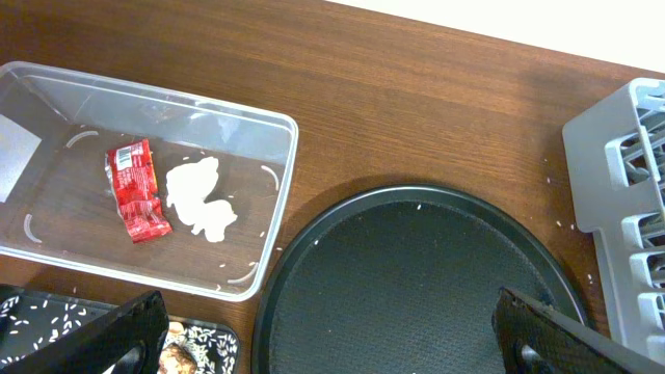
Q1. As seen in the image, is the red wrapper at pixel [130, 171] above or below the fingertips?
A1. above

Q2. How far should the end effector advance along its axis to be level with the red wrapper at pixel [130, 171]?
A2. about 28.8 cm

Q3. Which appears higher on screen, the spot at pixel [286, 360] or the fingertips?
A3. the fingertips

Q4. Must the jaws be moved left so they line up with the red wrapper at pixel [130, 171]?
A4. yes

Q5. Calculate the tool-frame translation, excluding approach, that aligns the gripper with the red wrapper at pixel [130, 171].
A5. left by 23.7 cm, down by 8.4 cm

